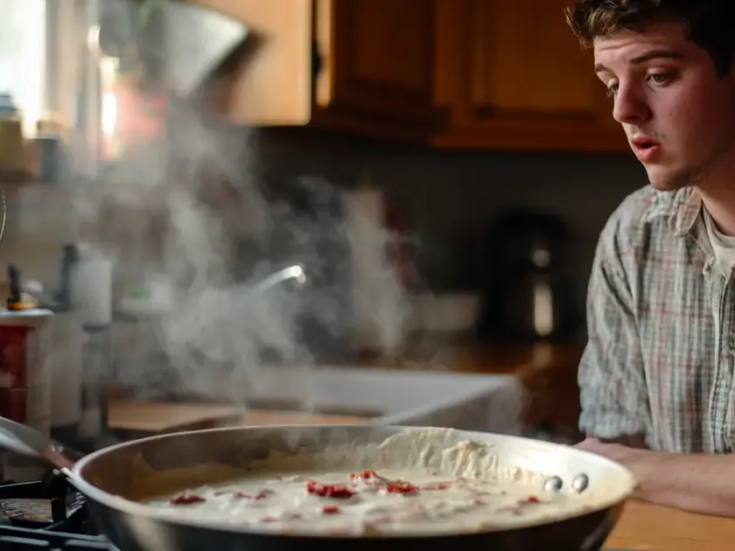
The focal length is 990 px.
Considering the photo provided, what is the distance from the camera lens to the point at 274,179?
254 centimetres

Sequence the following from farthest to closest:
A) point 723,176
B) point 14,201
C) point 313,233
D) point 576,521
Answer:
point 313,233
point 14,201
point 723,176
point 576,521

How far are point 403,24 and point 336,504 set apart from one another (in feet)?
6.50

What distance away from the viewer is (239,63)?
2210 mm

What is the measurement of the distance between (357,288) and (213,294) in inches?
22.0

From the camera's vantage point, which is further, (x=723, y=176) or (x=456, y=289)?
(x=456, y=289)

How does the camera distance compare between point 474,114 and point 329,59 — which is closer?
point 329,59

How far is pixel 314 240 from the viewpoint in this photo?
259cm

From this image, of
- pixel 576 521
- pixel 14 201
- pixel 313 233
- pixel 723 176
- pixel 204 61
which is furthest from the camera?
pixel 313 233

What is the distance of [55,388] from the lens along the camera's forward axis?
1307mm

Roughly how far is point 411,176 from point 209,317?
4.27ft

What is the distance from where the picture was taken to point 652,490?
1.19 meters

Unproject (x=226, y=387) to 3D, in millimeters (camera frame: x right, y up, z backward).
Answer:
(-297, -235, -2103)

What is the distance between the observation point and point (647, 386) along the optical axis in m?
1.56

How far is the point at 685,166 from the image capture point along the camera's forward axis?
1.36m

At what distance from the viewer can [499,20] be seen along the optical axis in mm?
2913

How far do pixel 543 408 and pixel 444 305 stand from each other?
625 millimetres

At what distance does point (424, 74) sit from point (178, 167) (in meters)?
0.91

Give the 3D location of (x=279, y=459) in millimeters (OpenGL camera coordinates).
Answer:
(-89, -186, -1010)

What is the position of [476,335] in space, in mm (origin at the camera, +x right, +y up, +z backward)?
(346, -190, -3142)

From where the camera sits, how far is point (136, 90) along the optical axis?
2.07m

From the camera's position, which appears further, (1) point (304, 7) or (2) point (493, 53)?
(2) point (493, 53)

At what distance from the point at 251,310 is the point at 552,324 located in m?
1.22
